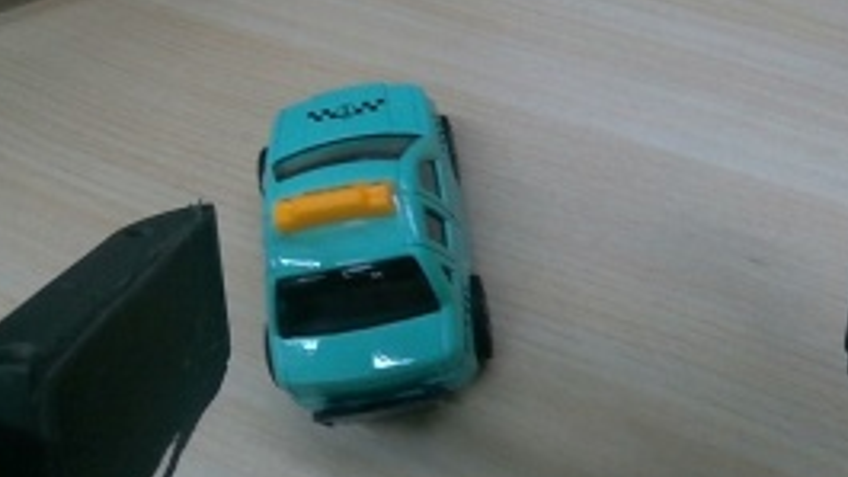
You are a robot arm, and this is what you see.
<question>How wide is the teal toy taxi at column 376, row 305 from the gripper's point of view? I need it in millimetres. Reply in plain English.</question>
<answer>Side to side, the width of the teal toy taxi at column 376, row 305 is about 36 millimetres.</answer>
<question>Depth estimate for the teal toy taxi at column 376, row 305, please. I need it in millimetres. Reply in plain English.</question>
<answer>The depth of the teal toy taxi at column 376, row 305 is 117 millimetres.</answer>
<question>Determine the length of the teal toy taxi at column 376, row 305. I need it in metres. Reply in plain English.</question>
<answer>Lengthwise, the teal toy taxi at column 376, row 305 comes in at around 0.063 metres.</answer>
